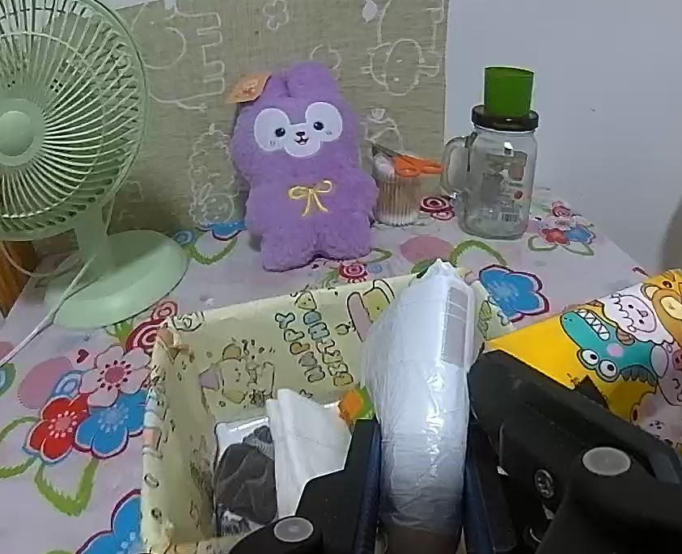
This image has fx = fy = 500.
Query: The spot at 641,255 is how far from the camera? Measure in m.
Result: Around 0.769 m.
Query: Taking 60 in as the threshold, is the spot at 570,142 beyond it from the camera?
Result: no
